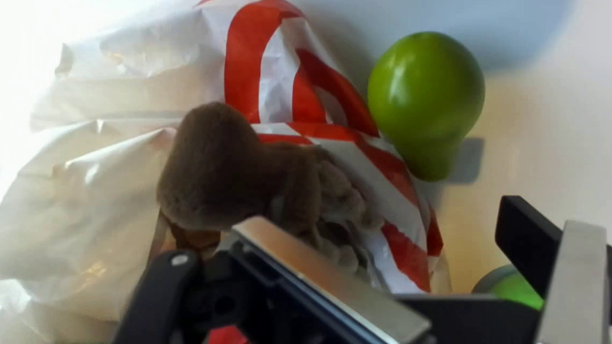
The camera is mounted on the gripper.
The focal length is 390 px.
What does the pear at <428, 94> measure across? Looks like 67 mm.
